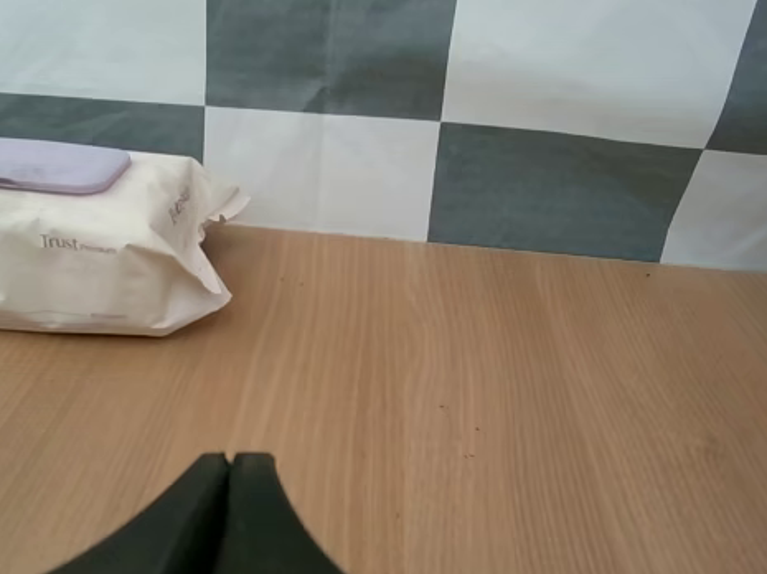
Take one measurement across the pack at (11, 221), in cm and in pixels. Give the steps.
Real size ≈ 10.4 cm
Edge pixels: (3, 329), (18, 140)
Size in pixels = sqrt((18 - 3)^2 + (329 - 140)^2) = 190 px
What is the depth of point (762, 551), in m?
0.252
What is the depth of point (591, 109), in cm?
39.0
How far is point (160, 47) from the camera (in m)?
0.418
